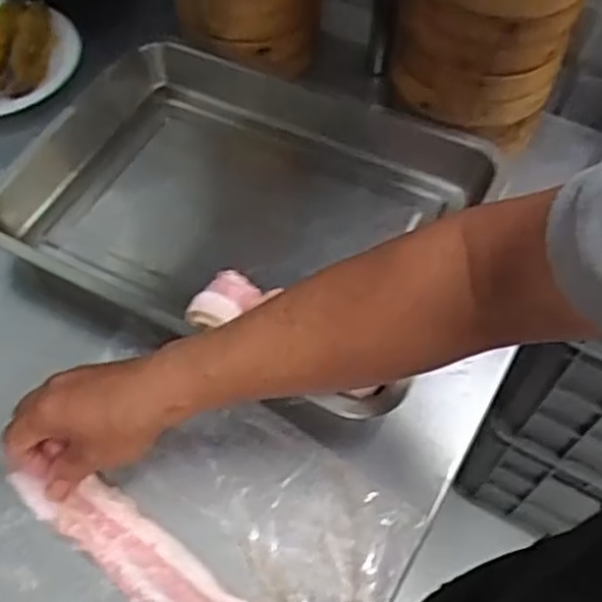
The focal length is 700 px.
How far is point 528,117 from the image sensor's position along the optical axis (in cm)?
64.1

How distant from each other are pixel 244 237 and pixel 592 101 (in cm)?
38.7

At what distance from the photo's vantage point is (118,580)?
17.91 inches

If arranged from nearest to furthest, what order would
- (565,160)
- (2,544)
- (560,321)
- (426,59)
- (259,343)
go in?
(560,321), (259,343), (2,544), (426,59), (565,160)

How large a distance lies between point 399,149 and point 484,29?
0.441ft

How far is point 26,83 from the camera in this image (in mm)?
681

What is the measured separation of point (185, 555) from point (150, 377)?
0.423 ft

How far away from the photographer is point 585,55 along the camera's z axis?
0.686 m

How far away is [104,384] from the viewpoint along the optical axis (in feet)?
1.434

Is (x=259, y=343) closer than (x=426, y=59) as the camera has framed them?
Yes

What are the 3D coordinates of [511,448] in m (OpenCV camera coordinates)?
(0.333, 0.235, 1.121)

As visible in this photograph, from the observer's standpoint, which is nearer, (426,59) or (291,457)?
(291,457)

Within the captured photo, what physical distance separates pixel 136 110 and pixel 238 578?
0.455 m

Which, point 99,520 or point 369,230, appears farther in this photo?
point 369,230

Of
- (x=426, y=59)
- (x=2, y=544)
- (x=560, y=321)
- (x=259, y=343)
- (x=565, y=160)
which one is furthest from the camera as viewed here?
(x=565, y=160)

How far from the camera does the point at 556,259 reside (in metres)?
0.320

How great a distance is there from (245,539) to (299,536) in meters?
0.037

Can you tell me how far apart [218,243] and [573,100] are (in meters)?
0.391

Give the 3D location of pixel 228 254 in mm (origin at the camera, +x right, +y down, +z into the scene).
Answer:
(-64, -40, 608)

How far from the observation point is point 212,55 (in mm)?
660

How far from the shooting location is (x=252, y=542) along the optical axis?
473 millimetres

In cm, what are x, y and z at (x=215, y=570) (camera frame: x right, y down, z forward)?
(-5.8, 18.1, 46.2)

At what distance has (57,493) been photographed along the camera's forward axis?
1.574ft
